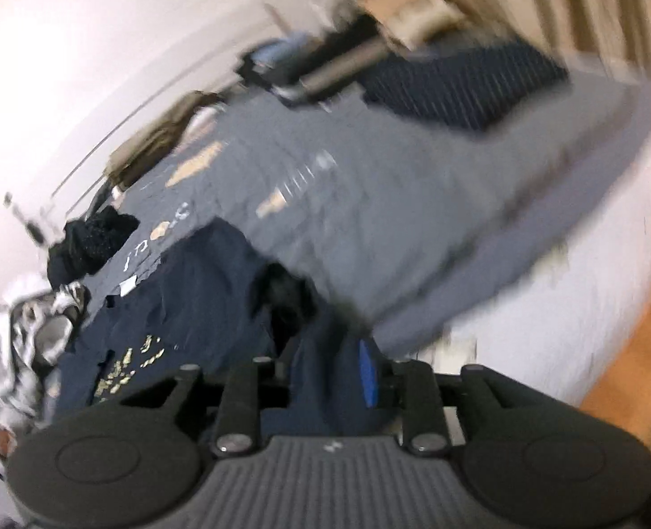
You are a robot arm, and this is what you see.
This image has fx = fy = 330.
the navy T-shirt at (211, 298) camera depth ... 35cm
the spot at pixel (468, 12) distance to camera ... 105cm
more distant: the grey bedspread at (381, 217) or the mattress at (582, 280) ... the grey bedspread
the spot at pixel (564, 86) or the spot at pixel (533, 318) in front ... the spot at pixel (533, 318)
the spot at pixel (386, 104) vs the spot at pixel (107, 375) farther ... the spot at pixel (386, 104)
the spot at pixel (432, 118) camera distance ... 39cm
